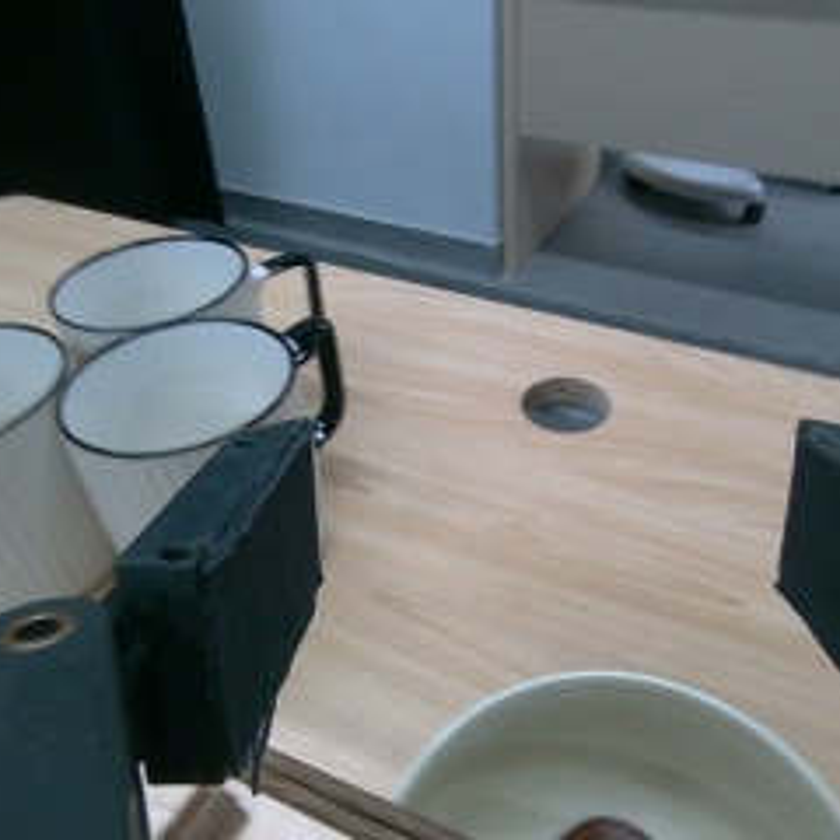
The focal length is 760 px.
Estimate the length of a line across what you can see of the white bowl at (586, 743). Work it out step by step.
True size ≈ 9.9 cm
Opposite edges: (418, 756), (799, 756)
Size in pixels = 799 - 418 = 381 px
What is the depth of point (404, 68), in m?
1.543
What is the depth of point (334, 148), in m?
1.728
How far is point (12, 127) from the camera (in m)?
1.436
